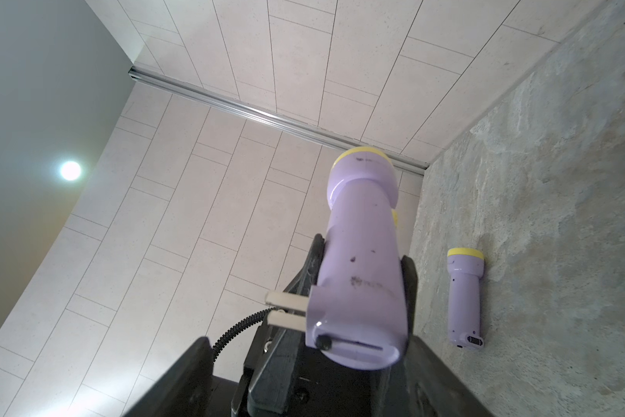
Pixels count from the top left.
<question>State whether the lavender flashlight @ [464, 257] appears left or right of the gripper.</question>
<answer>right</answer>
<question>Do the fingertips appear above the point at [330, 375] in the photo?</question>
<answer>Yes.</answer>
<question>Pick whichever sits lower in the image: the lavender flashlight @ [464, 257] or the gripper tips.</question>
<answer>The gripper tips are lower in the image.</answer>
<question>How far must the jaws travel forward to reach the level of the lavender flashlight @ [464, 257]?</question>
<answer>Around 0.235 metres to go.</answer>
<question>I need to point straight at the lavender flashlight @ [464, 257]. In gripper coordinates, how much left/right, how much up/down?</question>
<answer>Move 0.226 metres to the right and 0.148 metres down.</answer>
